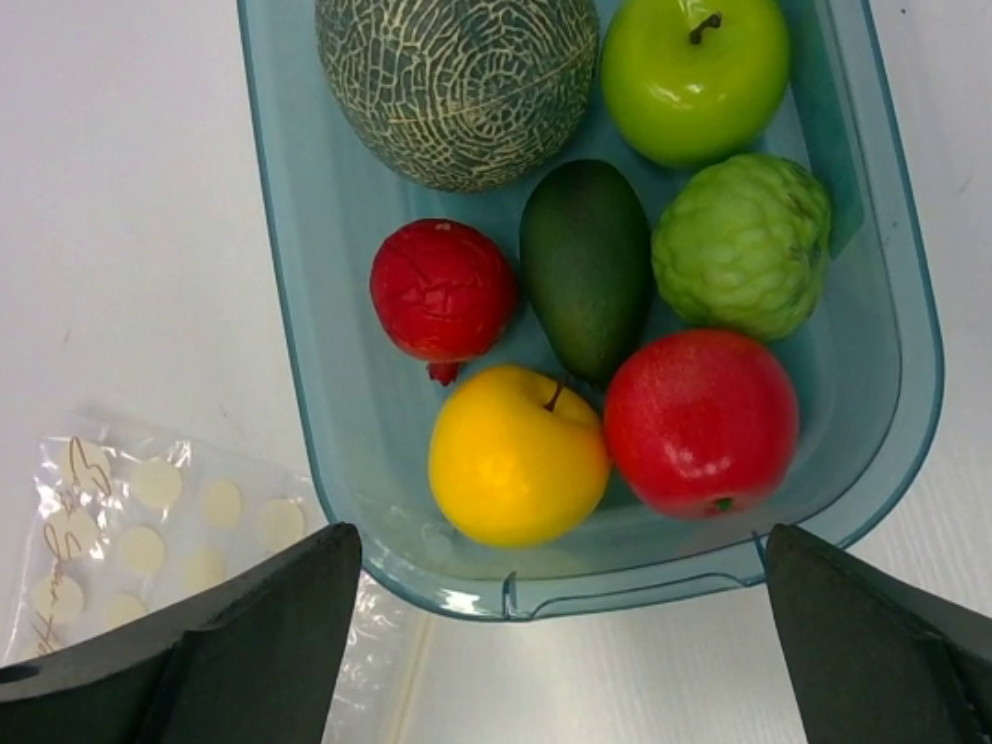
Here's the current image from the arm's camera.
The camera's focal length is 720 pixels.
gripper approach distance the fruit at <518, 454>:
10.0 cm
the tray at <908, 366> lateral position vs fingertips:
right 12.4 cm
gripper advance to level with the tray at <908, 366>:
10.6 cm
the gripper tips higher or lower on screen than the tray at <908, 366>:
lower
